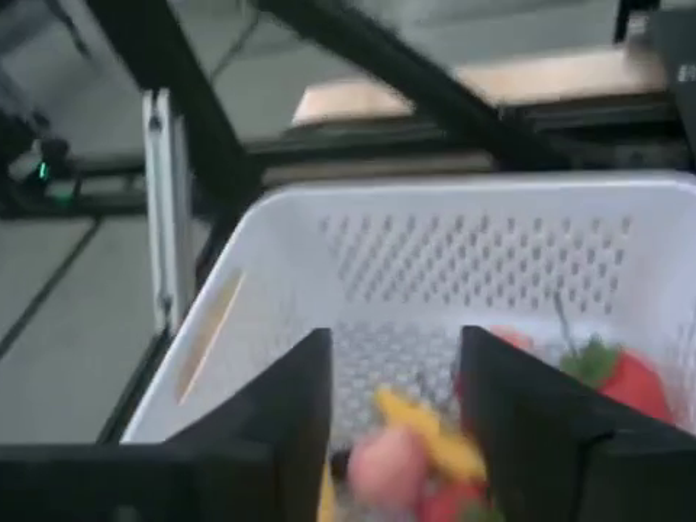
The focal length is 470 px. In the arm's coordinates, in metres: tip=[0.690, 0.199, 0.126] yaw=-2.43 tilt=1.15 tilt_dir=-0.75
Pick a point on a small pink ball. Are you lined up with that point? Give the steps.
Small pink ball: at (387, 464)
Where the gripper would land, going straight down: (444, 498)
Error right in the image ≈ -0.019 m
Error up in the image ≈ 0.009 m
Image right, in the arm's axes = (cos(yaw), sin(yaw)) = (cos(-2.43), sin(-2.43)) = (-0.757, -0.653)
Image up, in the arm's axes = (-sin(yaw), cos(yaw)) = (0.653, -0.757)
Move = error right · image right + error up · image up = -0.019 · (-0.757, -0.653) + 0.009 · (0.653, -0.757) = (0.020, 0.006) m
Goal = tip + move = (0.690, 0.199) + (0.020, 0.006) = (0.710, 0.205) m
Distance to move = √(0.020² + 0.006²) = 0.021 m
Lined up (within 0.02 m)? 0.021 ≥ 0.02, so no
